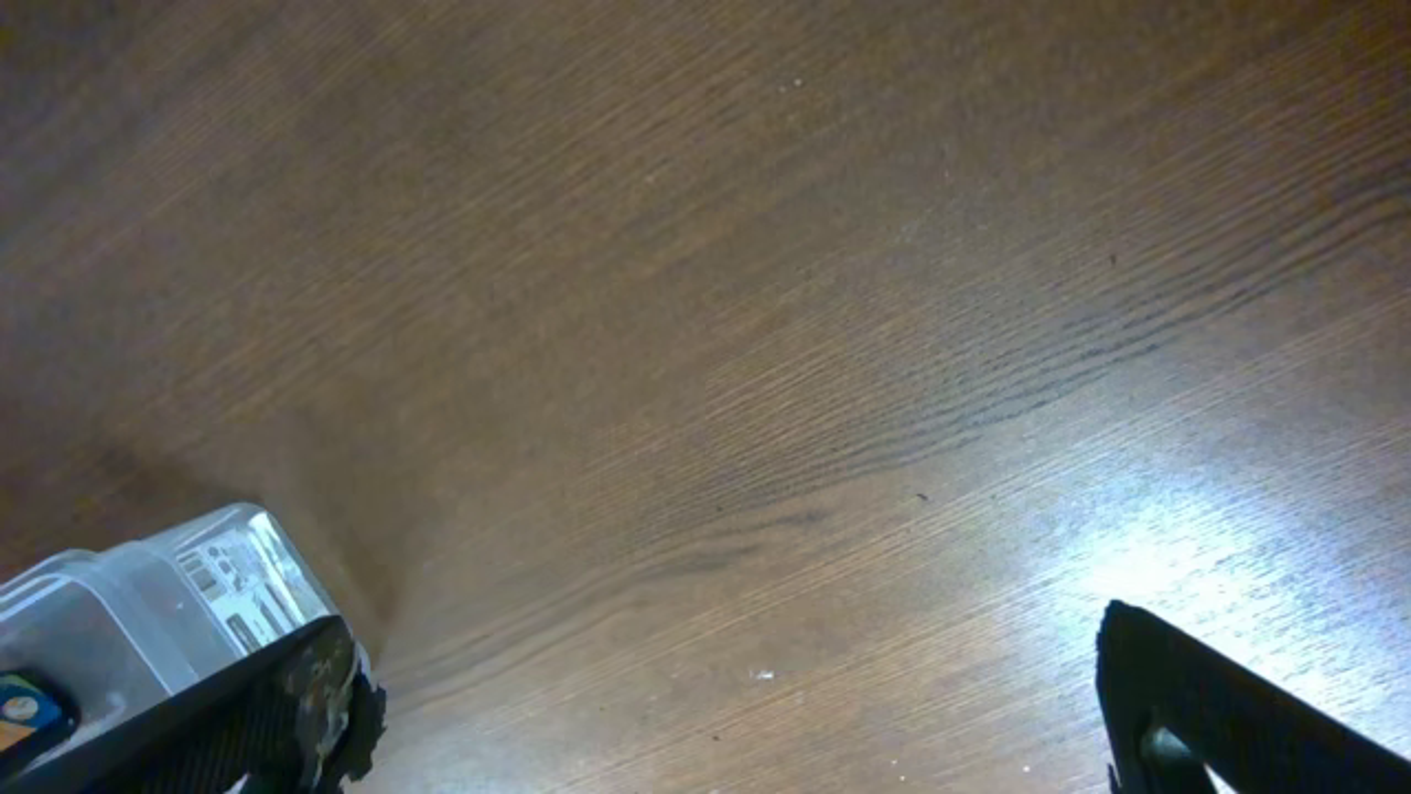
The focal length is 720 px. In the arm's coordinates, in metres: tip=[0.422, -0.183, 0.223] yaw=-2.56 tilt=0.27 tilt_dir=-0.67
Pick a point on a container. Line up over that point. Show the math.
Container: pixel (128, 618)
Going straight down, the gripper lands at: (747, 386)
Gap right in the image ≈ -0.227 m
Gap up in the image ≈ -0.078 m
Image right, in the arm's axes = (cos(yaw), sin(yaw)) = (cos(-2.56), sin(-2.56)) = (-0.836, -0.549)
Image up, in the arm's axes = (-sin(yaw), cos(yaw)) = (0.549, -0.836)
Move = gap right × image right + gap up × image up = -0.227 × (-0.836, -0.549) + (-0.078) × (0.549, -0.836) = (0.147, 0.190) m
Goal = tip + move = (0.422, -0.183) + (0.147, 0.190) = (0.569, 0.007) m
Distance to move = √(0.147² + 0.190²) = 0.240 m
Lined up already (within 0.02 m)? 0.240 ≥ 0.02, so no
